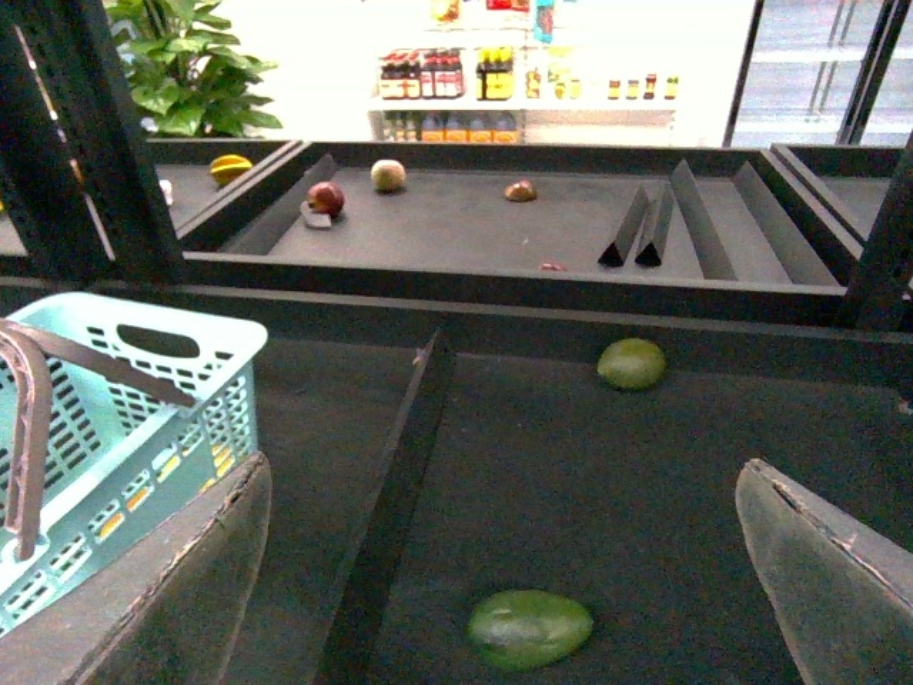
Is the target, the basket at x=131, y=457, left or right of where the fingers are?
left

If we only count the gripper's forward direction, how far is the basket from the fingertips? I need it in centimetres.
23.8

